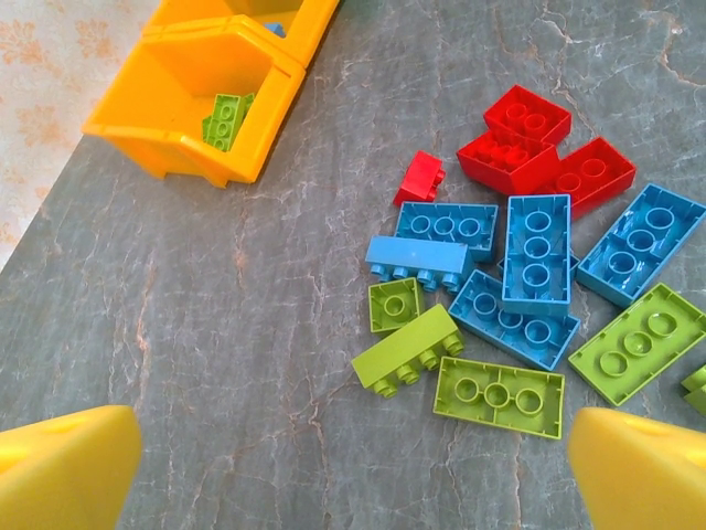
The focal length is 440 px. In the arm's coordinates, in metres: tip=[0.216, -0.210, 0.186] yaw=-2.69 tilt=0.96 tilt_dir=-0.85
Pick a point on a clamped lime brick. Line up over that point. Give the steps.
Clamped lime brick: at (513, 398)
Spot straight below the gripper: (471, 459)
Error right in the picture ≈ 0.028 m
Error up in the picture ≈ 0.029 m
Picture right, in the arm's axes = (cos(yaw), sin(yaw)) = (cos(-2.69), sin(-2.69)) = (-0.900, -0.436)
Picture up, in the arm's axes = (-sin(yaw), cos(yaw)) = (0.436, -0.900)
Move = error right · picture right + error up · picture up = 0.028 · (-0.900, -0.436) + 0.029 · (0.436, -0.900) = (-0.013, -0.038) m
Target = tip + move = (0.216, -0.210) + (-0.013, -0.038) = (0.203, -0.248) m
Distance to move = √((-0.013)² + (-0.038)²) = 0.040 m
Lined up before moving (within 0.02 m)? 0.040 ≥ 0.02, so no
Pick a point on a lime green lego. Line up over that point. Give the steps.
Lime green lego: at (415, 348)
Spot straight below the gripper: (471, 459)
Error right in the picture ≈ -0.019 m
Error up in the picture ≈ 0.057 m
Picture right, in the arm's axes = (cos(yaw), sin(yaw)) = (cos(-2.69), sin(-2.69)) = (-0.900, -0.436)
Picture up, in the arm's axes = (-sin(yaw), cos(yaw)) = (0.436, -0.900)
Move = error right · picture right + error up · picture up = -0.019 · (-0.900, -0.436) + 0.057 · (0.436, -0.900) = (0.042, -0.043) m
Target = tip + move = (0.216, -0.210) + (0.042, -0.043) = (0.258, -0.253) m
Distance to move = √(0.042² + (-0.043)²) = 0.060 m
Lined up before moving (within 0.02 m)? 0.060 ≥ 0.02, so no
